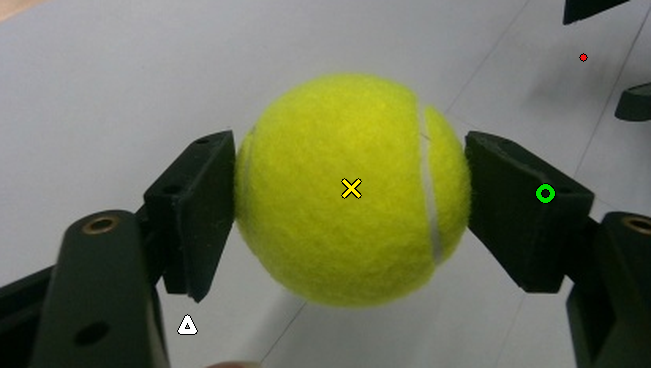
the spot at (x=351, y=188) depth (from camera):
7 cm
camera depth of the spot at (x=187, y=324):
16 cm
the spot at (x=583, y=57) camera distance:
29 cm
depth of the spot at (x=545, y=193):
7 cm
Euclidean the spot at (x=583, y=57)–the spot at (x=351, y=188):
32 cm
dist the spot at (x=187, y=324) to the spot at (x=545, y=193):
16 cm
